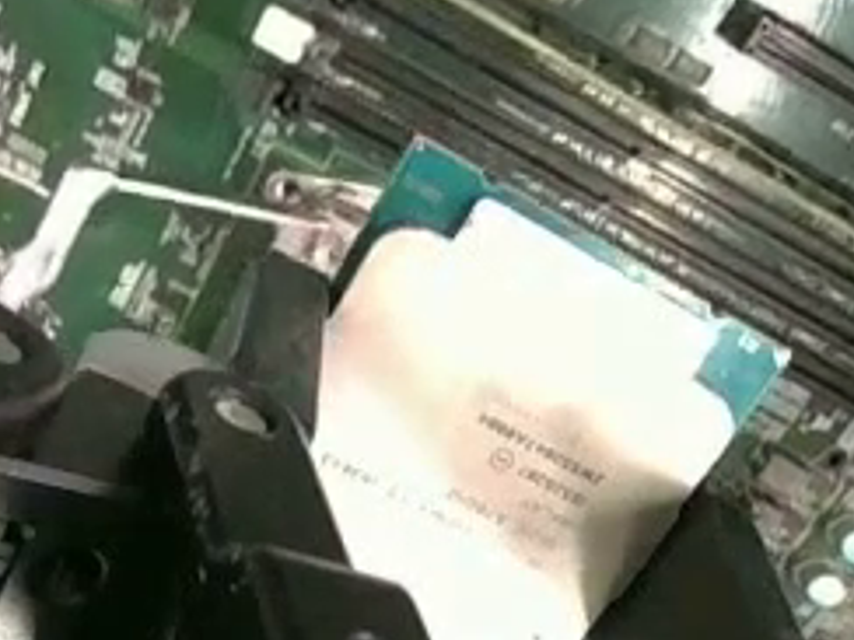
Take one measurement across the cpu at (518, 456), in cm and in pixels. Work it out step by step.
True span ≈ 4.2 cm
Edge pixels: (323, 342), (661, 540)
Span in the image = √((661 - 323)² + (540 - 342)²) = 392 px
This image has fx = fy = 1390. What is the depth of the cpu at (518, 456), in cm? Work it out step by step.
Distance = focal length × true span / span in the image = 1390 × 4.2 / 392 = 14.9 cm
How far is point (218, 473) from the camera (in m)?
0.10
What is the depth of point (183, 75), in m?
0.26
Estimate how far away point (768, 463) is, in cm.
28.7
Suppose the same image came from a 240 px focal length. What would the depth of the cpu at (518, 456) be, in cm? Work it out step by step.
Distance = focal length × true span / span in the image = 240 × 4.2 / 392 = 2.6 cm
